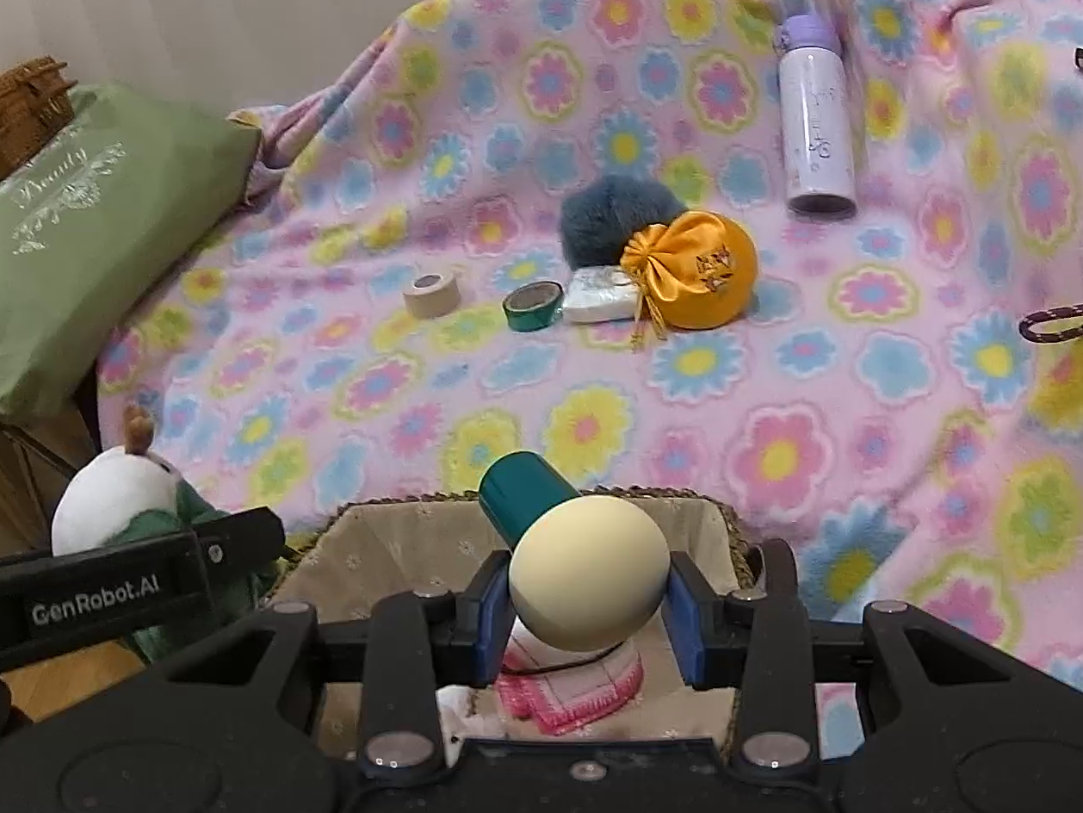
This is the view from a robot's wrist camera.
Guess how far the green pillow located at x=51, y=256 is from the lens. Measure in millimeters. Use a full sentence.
The green pillow located at x=51, y=256 has a depth from the camera of 447 mm.
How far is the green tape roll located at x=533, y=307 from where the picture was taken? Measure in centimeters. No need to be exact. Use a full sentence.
The estimated depth of the green tape roll located at x=533, y=307 from the camera is 47 cm.
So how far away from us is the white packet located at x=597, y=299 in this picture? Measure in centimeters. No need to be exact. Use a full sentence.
The camera is separated from the white packet located at x=597, y=299 by 46 cm.
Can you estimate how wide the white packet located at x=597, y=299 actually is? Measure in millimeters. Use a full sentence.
The width across the white packet located at x=597, y=299 works out to 56 mm.
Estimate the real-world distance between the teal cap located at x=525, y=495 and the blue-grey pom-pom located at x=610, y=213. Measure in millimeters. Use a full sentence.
The blue-grey pom-pom located at x=610, y=213 lies at a distance from the teal cap located at x=525, y=495 of about 335 mm.
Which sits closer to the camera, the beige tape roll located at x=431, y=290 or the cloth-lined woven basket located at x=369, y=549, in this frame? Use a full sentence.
Of the cloth-lined woven basket located at x=369, y=549 and the beige tape roll located at x=431, y=290, the one nearer the lens is the cloth-lined woven basket.
